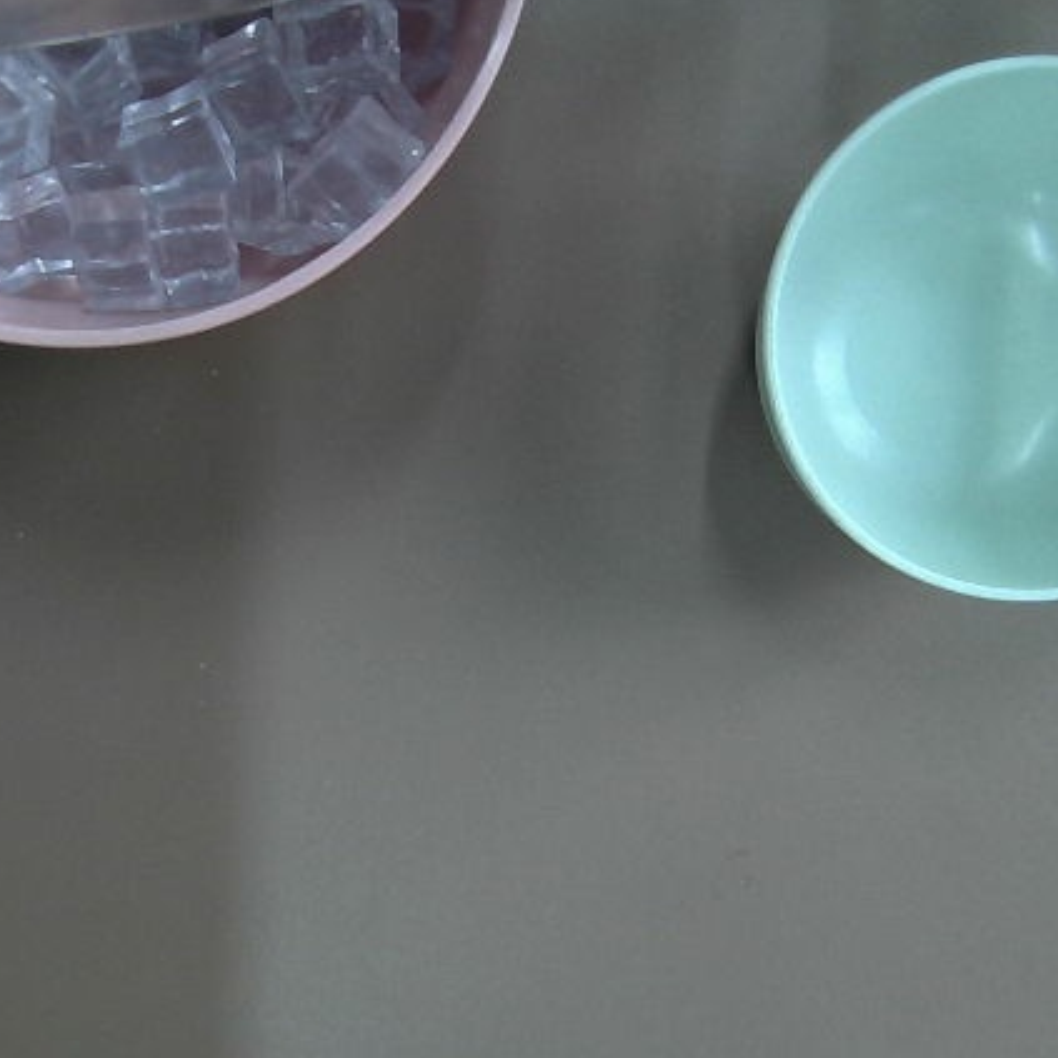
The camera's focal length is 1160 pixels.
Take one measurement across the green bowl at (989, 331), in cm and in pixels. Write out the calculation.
Physical size ≈ 13.4 cm
Edges: (979, 63), (979, 596)
Size in pixels = 596 - 63 = 533 px
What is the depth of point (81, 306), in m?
0.29
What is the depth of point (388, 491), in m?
0.35
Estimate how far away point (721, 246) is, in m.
0.34
